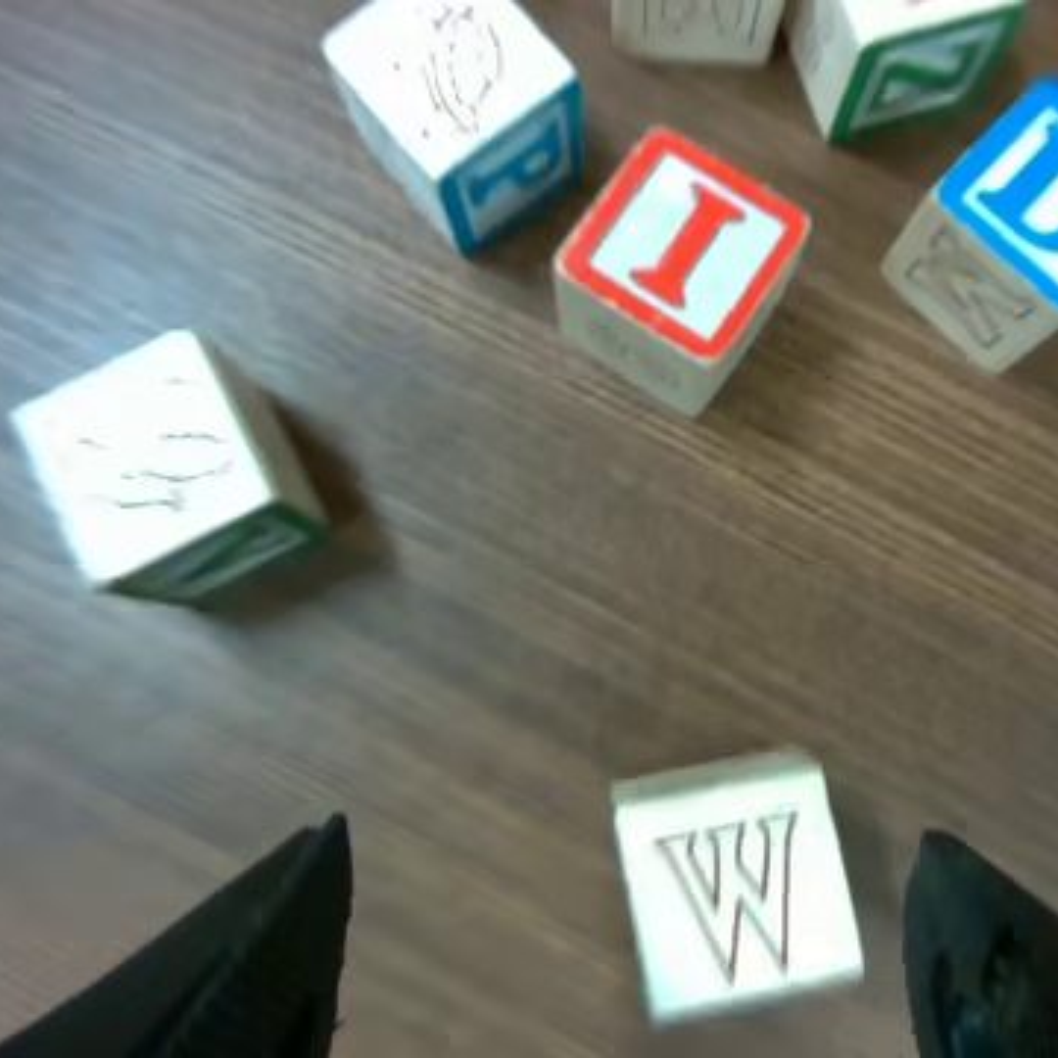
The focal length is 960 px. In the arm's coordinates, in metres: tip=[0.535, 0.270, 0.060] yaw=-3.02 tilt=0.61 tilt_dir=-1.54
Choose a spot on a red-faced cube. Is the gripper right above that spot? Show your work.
Red-faced cube: at (680, 251)
Going straight down, the gripper lands at: (610, 822)
Gap right in the picture ~ 0.011 m
Gap up in the picture ~ 0.086 m
Picture right, in the arm's axes = (cos(yaw), sin(yaw)) = (cos(-3.02), sin(-3.02)) = (-0.993, -0.121)
Picture up, in the arm's axes = (-sin(yaw), cos(yaw)) = (0.121, -0.993)
Move = gap right * picture right + gap up * picture up = 0.011 * (-0.993, -0.121) + 0.086 * (0.121, -0.993) = (-0.001, -0.087) m
Goal = tip + move = (0.535, 0.270) + (-0.001, -0.087) = (0.534, 0.183) m
Length of the move = sqrt((-0.001)**2 + (-0.087)**2) = 0.087 m
Lined up (within 0.02 m)? 0.087 >= 0.02, so no
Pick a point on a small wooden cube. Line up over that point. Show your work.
Small wooden cube: at (171, 474)
Going straight down, the gripper lands at: (610, 822)
Gap right in the picture ~ -0.065 m
Gap up in the picture ~ 0.049 m
Picture right, in the arm's axes = (cos(yaw), sin(yaw)) = (cos(-3.02), sin(-3.02)) = (-0.993, -0.121)
Picture up, in the arm's axes = (-sin(yaw), cos(yaw)) = (0.121, -0.993)
Move = gap right * picture right + gap up * picture up = -0.065 * (-0.993, -0.121) + 0.049 * (0.121, -0.993) = (0.070, -0.041) m
Goal = tip + move = (0.535, 0.270) + (0.070, -0.041) = (0.605, 0.229) m
Length of the move = sqrt(0.070**2 + (-0.041)**2) = 0.081 m
Lined up before moving (within 0.02 m)? 0.081 >= 0.02, so no
